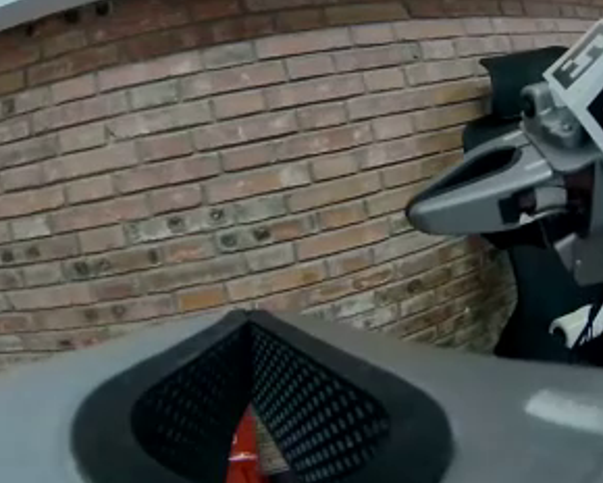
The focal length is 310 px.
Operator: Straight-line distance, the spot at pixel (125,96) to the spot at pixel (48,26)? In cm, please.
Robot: About 27.3 centimeters.
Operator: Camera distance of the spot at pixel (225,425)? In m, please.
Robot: About 0.103 meters.
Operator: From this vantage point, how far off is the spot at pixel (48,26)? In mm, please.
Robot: About 446 millimeters.
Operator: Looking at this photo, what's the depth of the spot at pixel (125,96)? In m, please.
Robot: About 0.549 meters.
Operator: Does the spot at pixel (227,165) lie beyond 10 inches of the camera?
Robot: Yes.
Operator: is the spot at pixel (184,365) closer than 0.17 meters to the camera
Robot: Yes.
